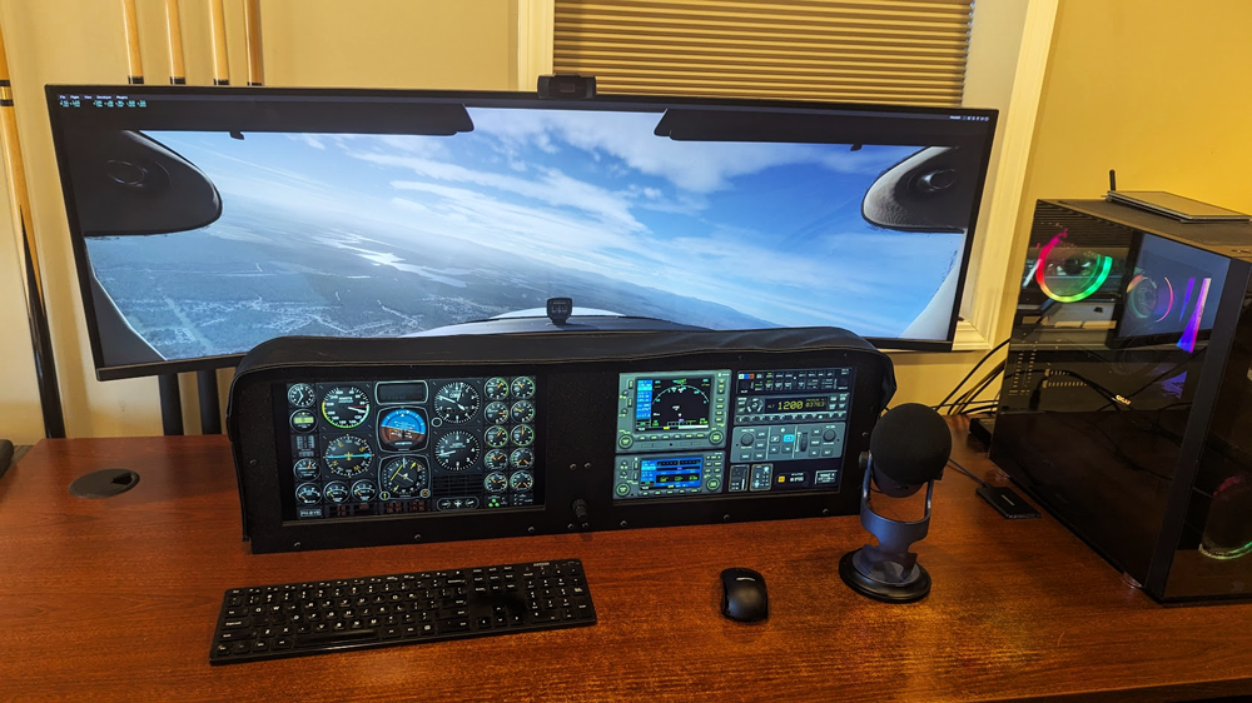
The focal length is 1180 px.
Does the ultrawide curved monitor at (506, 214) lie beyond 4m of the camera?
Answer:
Nope.
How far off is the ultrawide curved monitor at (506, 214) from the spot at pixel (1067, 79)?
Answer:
About 1.01m.
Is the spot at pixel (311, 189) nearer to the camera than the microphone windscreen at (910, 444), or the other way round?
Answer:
The microphone windscreen at (910, 444).
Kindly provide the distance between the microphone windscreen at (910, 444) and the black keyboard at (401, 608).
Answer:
About 0.61m.
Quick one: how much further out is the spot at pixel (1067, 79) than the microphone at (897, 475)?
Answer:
About 0.63m.
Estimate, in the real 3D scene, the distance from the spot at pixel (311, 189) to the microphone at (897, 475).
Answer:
About 0.83m.
